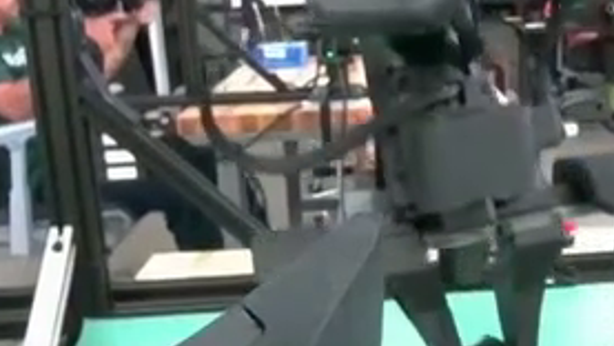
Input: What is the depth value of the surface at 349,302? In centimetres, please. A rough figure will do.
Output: 8 centimetres
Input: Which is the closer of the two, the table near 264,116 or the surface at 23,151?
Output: the table near 264,116
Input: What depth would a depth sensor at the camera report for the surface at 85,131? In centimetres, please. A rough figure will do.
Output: 67 centimetres
